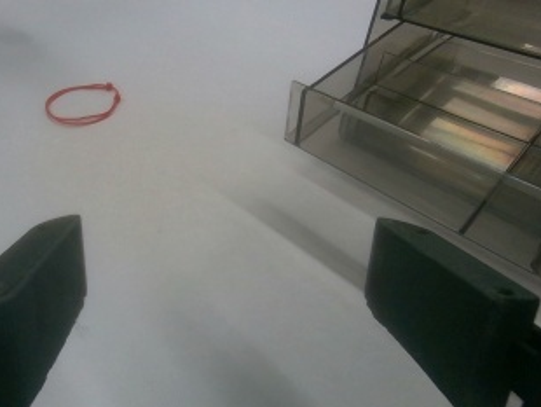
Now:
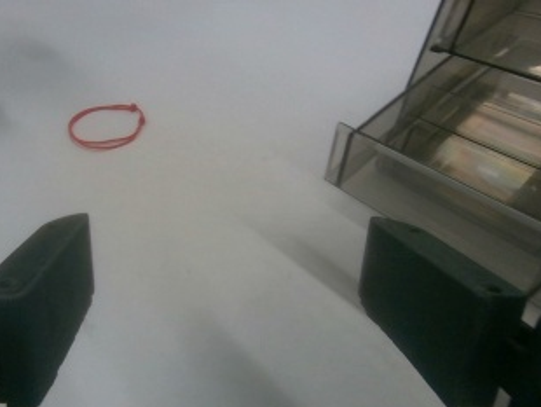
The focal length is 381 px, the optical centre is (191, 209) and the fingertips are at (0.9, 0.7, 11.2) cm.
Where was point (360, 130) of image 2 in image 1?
[314, 87]
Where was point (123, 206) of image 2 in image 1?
[100, 178]
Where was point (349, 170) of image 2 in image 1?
[308, 128]
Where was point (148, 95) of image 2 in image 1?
[122, 75]
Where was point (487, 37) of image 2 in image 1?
[436, 9]
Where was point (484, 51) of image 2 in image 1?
[434, 20]
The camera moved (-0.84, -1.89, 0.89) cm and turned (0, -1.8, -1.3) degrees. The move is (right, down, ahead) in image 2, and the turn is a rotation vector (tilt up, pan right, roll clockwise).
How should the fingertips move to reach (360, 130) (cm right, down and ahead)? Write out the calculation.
Match in image 1: (314, 87)
Lens distortion: small
Without the rotation = (314, 87) rotated by (0, 1.8, 1.3) degrees = (330, 89)
Disparity in y = 89 - 130 = -41 px
Pixels from centre = 89 - 209 = -120 px
Depth = (focal length * move down - pixels from centre * move ahead) / disparity = (381 * (-1.89) - (-120) * 0.89) / (-41) = (-720.09 - (-106.8)) / (-41) = -613.29 / (-41) = 15.0 cm
Right of the camera = (x - centre x) * depth / focal length = (360 - 191) * 15.0 / 381 = 6.7 cm
Down from the camera = (y - centre y) * depth / focal length = (130 - 209) * 15.0 / 381 = -3.1 cm
From the fingertips = (right, down, depth) - fingertips = (6.7, -3.1, 15.0) - (0.9, 0.7, 11.2) = (5.8, -3.8, 3.8) cm
Between the fingers? no
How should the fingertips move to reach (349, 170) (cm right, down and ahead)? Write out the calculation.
Match in image 1: (308, 128)
Lens distortion: small
Without the rotation = (308, 128) rotated by (0, 1.8, 1.3) degrees = (323, 130)
Disparity in y = 130 - 170 = -40 px
Pixels from centre = 130 - 209 = -79 px
Depth = (focal length * move down - pixels from centre * move ahead) / disparity = (381 * (-1.89) - (-79) * 0.89) / (-40) = (-720.09 - (-70.31)) / (-40) = -649.78 / (-40) = 16.2 cm
Right of the camera = (x - centre x) * depth / focal length = (349 - 191) * 16.2 / 381 = 6.7 cm
Down from the camera = (y - centre y) * depth / focal length = (170 - 209) * 16.2 / 381 = -1.7 cm
From the fingertips = (right, down, depth) - fingertips = (6.7, -1.7, 16.2) - (0.9, 0.7, 11.2) = (5.8, -2.4, 5.0) cm
Between the fingers? no
